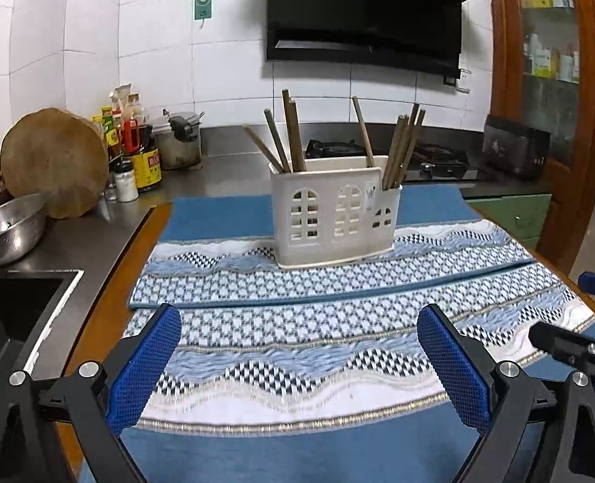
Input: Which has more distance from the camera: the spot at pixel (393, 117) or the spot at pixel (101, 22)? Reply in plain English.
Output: The spot at pixel (393, 117) lies farther out.
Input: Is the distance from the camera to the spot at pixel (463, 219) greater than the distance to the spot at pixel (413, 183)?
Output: No
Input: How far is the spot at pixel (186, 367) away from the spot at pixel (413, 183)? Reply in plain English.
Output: Approximately 81.6 centimeters.
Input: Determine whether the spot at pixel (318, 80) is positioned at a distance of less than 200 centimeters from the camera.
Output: Yes
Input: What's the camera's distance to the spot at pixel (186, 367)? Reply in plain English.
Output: 27.5 centimeters from the camera.
